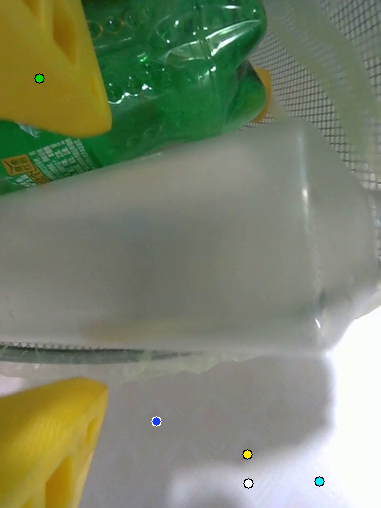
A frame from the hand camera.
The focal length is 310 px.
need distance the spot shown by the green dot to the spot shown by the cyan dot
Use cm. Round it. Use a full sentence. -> Measured in 3D, the distance from the spot shown by the green dot to the spot shown by the cyan dot is 32 cm.
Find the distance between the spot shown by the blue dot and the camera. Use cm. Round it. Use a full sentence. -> In camera coordinates, the spot shown by the blue dot has a depth of 31 cm.
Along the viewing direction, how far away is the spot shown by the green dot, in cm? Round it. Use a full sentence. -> In this image, the depth of the spot shown by the green dot is roughly 7 cm.
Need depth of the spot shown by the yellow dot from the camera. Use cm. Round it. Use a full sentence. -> The distance from the camera to the spot shown by the yellow dot is 27 cm.
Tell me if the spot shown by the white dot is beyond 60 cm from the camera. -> Nope.
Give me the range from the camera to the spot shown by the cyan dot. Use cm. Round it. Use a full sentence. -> The depth of the spot shown by the cyan dot is 25 cm.
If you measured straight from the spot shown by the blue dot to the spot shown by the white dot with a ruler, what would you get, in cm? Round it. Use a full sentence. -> The distance from the spot shown by the blue dot to the spot shown by the white dot is 10 cm.
